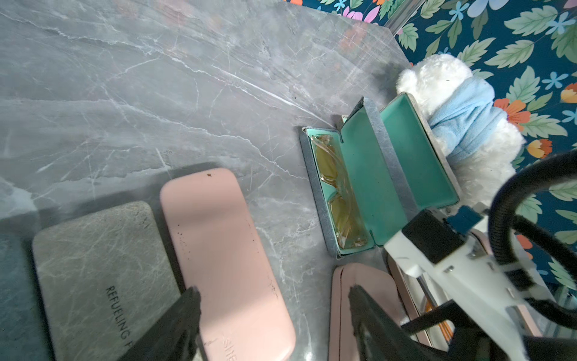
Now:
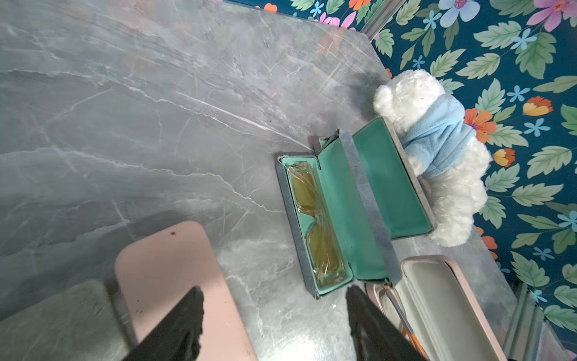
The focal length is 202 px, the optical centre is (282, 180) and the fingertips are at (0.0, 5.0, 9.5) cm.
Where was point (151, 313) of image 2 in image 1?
[189, 236]
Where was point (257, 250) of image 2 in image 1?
[281, 209]
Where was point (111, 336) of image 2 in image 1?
[156, 248]
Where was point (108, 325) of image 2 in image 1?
[154, 238]
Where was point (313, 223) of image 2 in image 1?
[334, 193]
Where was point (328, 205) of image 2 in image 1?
[350, 176]
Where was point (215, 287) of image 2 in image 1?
[245, 225]
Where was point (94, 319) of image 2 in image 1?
[144, 231]
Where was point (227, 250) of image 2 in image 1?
[254, 205]
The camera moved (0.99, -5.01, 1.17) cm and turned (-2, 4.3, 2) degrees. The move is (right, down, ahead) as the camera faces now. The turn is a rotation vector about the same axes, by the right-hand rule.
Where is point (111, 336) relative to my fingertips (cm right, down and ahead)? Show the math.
Match in image 1: (156, 248)
Lens distortion: small
Without the rotation = (156, 248) rotated by (2, -4.3, -2) degrees = (138, 248)
Parallax in y = 248 - 336 = -88 px
Pixels from centre = 248 - 180 = 68 px
Depth = (focal length × move down - pixels from centre × move ahead) / parallax = (202 × (-5.01) - 68 × 1.17) / (-88) = (-1012.02 - 79.56) / (-88) = -1091.58 / (-88) = 12.4 cm
Right of the camera ≈ -10.5 cm
Down from the camera ≈ 9.0 cm
Offset = (right, down, depth) - fingertips = (-10.5, 9.0, 12.4) - (0.0, 5.0, 9.5) = (-10.5, 4.0, 2.9) cm
Would closing now pinch that exact spot? no
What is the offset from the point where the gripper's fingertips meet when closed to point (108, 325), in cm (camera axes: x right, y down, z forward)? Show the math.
Match in image 1: (154, 238)
Lens distortion: small
Without the rotation = (154, 238) rotated by (2, -4.3, -2) degrees = (135, 238)
Parallax in y = 238 - 325 = -87 px
Pixels from centre = 238 - 180 = 58 px
Depth = (focal length × move down - pixels from centre × move ahead) / parallax = (202 × (-5.01) - 58 × 1.17) / (-87) = (-1012.02 - 67.86) / (-87) = -1079.88 / (-87) = 12.4 cm
Right of the camera ≈ -10.7 cm
Down from the camera ≈ 8.4 cm
Offset = (right, down, depth) - fingertips = (-10.7, 8.4, 12.4) - (0.0, 5.0, 9.5) = (-10.7, 3.4, 2.9) cm
Would closing now pinch that exact spot? no
